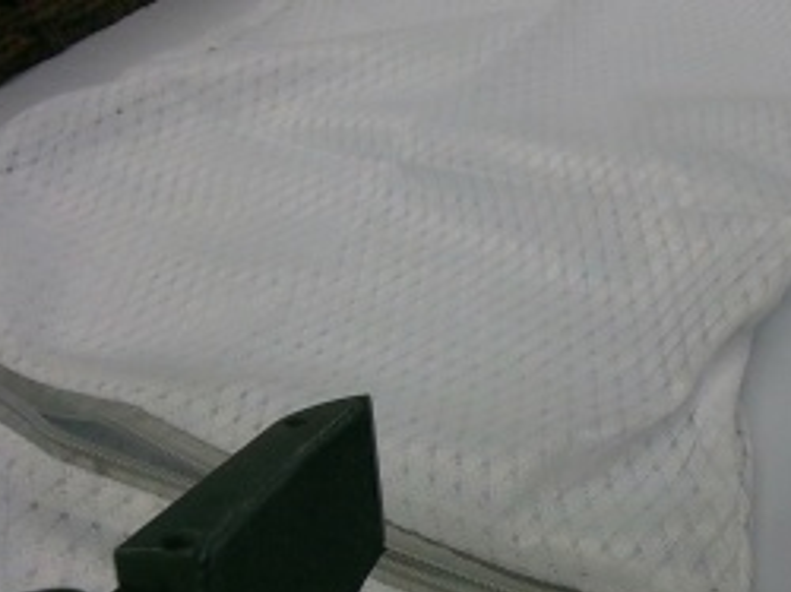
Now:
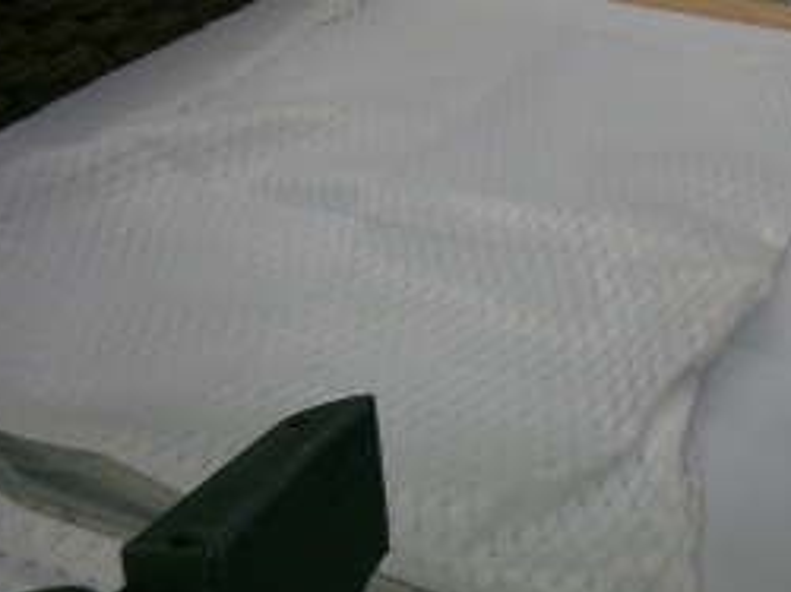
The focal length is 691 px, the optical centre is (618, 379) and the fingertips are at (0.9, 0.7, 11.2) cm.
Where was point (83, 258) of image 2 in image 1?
[112, 203]
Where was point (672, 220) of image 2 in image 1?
[723, 168]
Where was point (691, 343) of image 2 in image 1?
[745, 299]
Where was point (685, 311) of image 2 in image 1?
[738, 265]
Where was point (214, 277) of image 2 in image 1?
[244, 224]
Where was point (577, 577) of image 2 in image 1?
[625, 544]
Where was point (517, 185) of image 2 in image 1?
[558, 130]
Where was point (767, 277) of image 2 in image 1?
out of view
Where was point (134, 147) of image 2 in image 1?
[160, 88]
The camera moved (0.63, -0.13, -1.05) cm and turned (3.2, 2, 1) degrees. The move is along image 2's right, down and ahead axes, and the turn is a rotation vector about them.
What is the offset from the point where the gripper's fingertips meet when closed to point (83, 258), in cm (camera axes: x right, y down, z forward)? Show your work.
Match in image 1: (112, 203)
Lens distortion: small
Corrected for the turn = (112, 203) rotated by (-3.2, -2, -1) degrees = (78, 249)
Disparity in y = 249 - 258 = -9 px, too small to triangulate
Depth: about 22.7 cm
Right of the camera: about -17.8 cm
Down from the camera: about -4.0 cm
Offset = (right, down, depth) - fingertips = (-17.8, -4.0, 22.7) - (0.9, 0.7, 11.2) = (-18.7, -4.7, 11.5) cm
Between the fingers? no
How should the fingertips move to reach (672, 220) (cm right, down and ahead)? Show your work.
Match in image 1: (723, 168)
Lens distortion: small
Corrected for the turn = (723, 168) rotated by (-3.2, -2, -1) degrees = (694, 209)
Disparity in x = 694 - 672 = 22 px
Pixels from centre = 694 - 618 = 76 px
Depth = (focal length * move right - pixels from centre * move ahead) / disparity = (691 * 0.63 - 76 * (-1.05)) / 22 = (435.33 - (-79.8)) / 22 = 515.13 / 22 = 23.4 cm
Right of the camera = (x - centre x) * depth / focal length = (672 - 618) * 23.4 / 691 = 1.8 cm
Down from the camera = (y - centre y) * depth / focal length = (220 - 379) * 23.4 / 691 = -5.4 cm
Offset = (right, down, depth) - fingertips = (1.8, -5.4, 23.4) - (0.9, 0.7, 11.2) = (0.9, -6.1, 12.2) cm
Between the fingers? no
